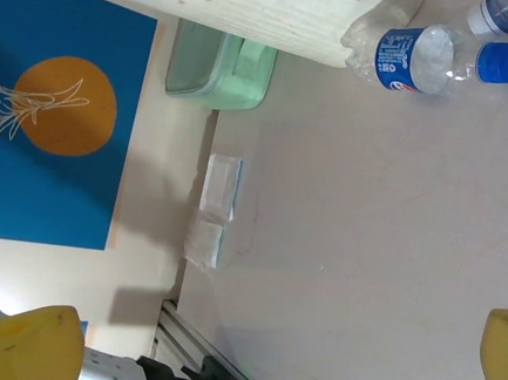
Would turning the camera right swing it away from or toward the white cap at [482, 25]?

toward

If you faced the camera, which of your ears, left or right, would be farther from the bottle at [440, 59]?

right

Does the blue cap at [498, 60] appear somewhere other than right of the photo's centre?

no

